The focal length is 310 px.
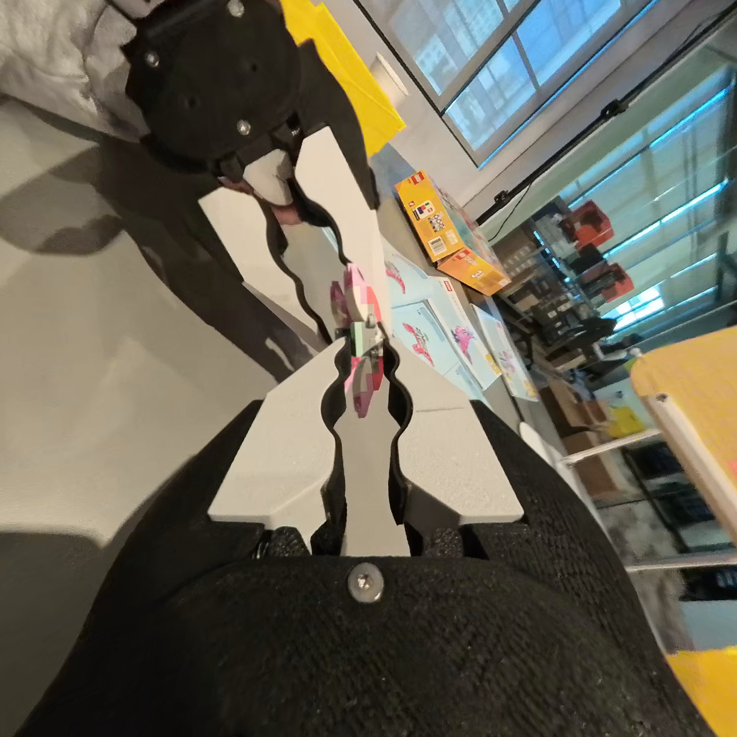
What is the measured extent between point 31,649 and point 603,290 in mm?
5717

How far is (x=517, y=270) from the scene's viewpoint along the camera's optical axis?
3.83 metres

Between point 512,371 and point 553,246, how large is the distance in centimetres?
345.1

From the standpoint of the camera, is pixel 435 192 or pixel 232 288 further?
pixel 435 192

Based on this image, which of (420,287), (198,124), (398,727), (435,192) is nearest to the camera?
(398,727)

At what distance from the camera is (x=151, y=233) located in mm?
190

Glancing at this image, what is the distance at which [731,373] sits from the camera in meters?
0.37

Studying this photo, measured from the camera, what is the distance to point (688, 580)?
3.82 m

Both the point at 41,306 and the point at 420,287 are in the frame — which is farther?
the point at 420,287

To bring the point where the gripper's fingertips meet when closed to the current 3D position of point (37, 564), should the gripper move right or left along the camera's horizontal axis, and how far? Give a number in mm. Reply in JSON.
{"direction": "left", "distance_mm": 108}

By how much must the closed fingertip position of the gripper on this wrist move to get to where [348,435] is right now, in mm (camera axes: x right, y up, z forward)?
(-14, -62, 69)

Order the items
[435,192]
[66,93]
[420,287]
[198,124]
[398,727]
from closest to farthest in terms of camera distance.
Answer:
[398,727], [198,124], [66,93], [420,287], [435,192]

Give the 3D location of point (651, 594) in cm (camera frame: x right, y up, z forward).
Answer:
(258.1, -205.6, 281.5)

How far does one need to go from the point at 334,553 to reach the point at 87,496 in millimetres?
117

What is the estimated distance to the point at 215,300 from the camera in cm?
19.9

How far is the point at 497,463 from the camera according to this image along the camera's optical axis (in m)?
0.07

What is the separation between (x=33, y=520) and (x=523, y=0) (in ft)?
12.12

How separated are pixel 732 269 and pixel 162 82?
7.02 m

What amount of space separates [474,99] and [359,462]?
3632mm

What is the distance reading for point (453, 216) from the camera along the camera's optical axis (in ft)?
1.86

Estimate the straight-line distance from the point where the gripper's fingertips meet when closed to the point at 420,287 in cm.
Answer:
26.5

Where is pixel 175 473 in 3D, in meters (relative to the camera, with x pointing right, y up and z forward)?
(-0.087, -0.048, 0.140)

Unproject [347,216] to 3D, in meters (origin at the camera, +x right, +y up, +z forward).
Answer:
(-0.010, 0.073, 0.149)

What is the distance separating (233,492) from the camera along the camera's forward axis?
6.9 centimetres

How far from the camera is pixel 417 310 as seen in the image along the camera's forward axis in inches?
16.19

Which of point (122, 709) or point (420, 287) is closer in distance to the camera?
point (122, 709)

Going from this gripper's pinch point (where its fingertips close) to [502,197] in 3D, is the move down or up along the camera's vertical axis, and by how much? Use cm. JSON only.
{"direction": "up", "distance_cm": 51.1}
